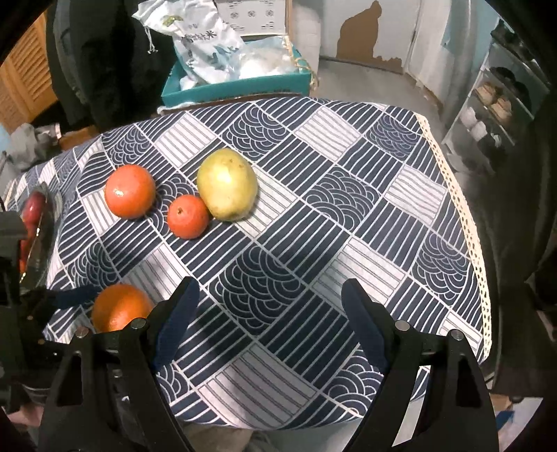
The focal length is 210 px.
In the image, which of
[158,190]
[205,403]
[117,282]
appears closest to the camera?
[205,403]

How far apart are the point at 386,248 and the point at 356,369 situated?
127mm

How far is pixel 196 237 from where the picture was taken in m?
0.216

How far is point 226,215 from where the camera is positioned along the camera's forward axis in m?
0.204

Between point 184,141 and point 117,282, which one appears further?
point 184,141

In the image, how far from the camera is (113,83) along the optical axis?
403 mm

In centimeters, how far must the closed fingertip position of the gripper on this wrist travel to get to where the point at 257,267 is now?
8.3

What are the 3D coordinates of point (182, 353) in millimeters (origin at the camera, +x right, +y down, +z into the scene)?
(-80, 118, 161)

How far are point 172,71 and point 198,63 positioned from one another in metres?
0.087

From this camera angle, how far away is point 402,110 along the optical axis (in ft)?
0.885

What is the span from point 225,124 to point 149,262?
212mm

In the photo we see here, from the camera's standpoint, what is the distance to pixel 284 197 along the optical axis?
24.7 centimetres

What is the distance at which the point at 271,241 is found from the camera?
22.4cm

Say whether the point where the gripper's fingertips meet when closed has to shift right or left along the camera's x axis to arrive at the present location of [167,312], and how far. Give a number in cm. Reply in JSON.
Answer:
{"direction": "left", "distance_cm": 4.4}

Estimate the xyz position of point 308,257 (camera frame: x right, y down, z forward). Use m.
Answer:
(0.039, 0.033, 0.213)

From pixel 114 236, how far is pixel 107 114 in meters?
0.518

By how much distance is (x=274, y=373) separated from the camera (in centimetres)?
15.1

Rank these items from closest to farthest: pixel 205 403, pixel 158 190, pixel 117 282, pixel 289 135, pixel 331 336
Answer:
pixel 205 403
pixel 331 336
pixel 117 282
pixel 158 190
pixel 289 135

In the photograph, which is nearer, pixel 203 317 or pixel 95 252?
pixel 203 317

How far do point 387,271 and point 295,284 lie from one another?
9.7 centimetres

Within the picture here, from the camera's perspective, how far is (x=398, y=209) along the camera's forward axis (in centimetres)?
22.4

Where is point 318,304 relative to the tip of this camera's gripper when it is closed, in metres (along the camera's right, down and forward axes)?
(0.045, 0.038, 0.060)

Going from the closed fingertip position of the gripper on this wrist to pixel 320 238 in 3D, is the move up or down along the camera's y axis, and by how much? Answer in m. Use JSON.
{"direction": "up", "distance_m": 0.023}

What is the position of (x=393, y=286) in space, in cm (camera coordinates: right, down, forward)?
(12.6, 6.2, 18.5)

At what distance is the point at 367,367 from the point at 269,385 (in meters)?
0.089

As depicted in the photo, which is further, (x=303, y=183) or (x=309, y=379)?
(x=303, y=183)

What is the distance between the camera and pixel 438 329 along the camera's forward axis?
152mm
